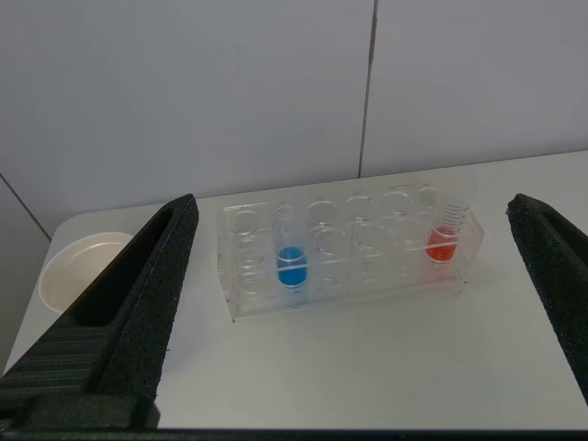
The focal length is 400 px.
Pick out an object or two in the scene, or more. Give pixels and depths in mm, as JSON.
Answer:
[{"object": "blue-and-white paper cup", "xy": [79, 270], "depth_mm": 353}]

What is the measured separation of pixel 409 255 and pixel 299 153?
187 mm

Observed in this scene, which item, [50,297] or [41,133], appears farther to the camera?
[41,133]

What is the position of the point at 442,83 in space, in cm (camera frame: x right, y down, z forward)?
(17.3, -15.9, 44.5)

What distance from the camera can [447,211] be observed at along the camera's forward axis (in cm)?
33.3

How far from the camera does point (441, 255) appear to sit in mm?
371

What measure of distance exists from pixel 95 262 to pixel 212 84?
20.2 centimetres

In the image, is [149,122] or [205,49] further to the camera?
[149,122]

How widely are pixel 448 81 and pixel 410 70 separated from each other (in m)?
0.054

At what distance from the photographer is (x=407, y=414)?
326 millimetres

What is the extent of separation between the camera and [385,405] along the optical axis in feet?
1.089

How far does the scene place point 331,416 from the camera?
32.9 cm

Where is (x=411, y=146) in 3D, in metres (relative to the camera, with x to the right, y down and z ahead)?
(0.155, -0.097, 0.509)

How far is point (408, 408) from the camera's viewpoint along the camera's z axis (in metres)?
0.329

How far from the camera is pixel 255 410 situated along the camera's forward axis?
13.30 inches

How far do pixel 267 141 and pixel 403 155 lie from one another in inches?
7.26

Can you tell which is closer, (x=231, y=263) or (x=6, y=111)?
(x=231, y=263)

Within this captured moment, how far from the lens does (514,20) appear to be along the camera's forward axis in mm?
402
